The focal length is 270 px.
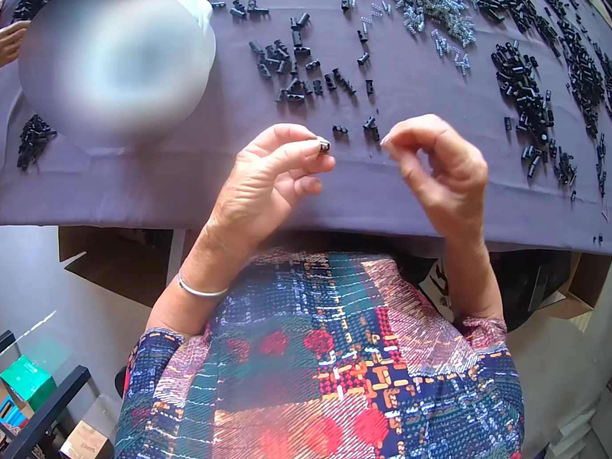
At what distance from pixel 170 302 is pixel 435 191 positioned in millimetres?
275

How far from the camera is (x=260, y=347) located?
0.668ft

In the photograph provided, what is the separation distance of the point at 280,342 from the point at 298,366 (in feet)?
0.090

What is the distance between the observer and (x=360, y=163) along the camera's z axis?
293mm

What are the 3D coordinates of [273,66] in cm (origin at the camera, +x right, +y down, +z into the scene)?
(-3.0, -18.1, 26.1)

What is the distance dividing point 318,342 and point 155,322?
191mm

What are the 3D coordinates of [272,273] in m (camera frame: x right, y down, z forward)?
(-0.034, 0.044, 0.272)

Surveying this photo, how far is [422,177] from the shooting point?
0.194 meters

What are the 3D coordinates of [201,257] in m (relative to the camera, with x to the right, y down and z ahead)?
(-0.098, 0.026, 0.243)

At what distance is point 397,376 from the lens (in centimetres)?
17.1

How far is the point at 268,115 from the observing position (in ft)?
0.906

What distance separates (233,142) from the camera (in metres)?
0.281

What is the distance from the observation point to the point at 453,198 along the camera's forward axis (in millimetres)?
188

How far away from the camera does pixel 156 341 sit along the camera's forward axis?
0.773 feet

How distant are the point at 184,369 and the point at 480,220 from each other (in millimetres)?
297

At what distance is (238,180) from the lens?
216 mm
